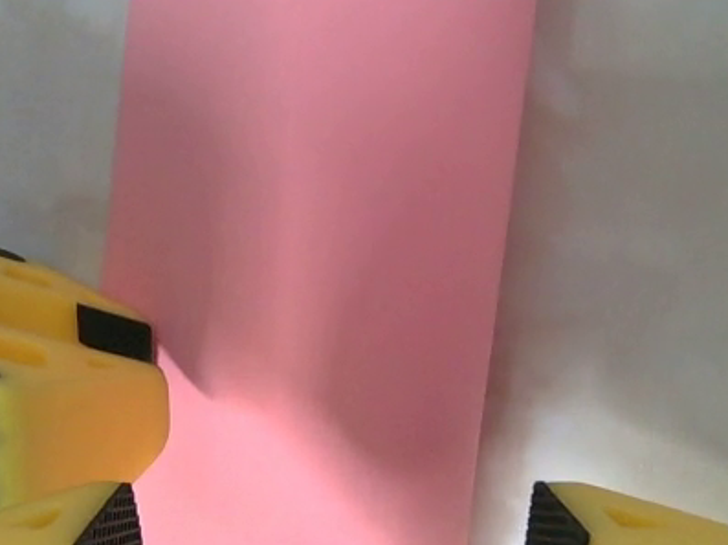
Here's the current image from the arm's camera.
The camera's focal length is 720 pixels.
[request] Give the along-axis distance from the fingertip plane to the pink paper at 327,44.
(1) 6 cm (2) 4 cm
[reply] 1
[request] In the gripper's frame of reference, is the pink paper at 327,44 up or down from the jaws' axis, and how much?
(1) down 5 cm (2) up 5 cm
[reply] 2
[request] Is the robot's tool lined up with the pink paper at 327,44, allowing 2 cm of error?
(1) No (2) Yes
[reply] 1
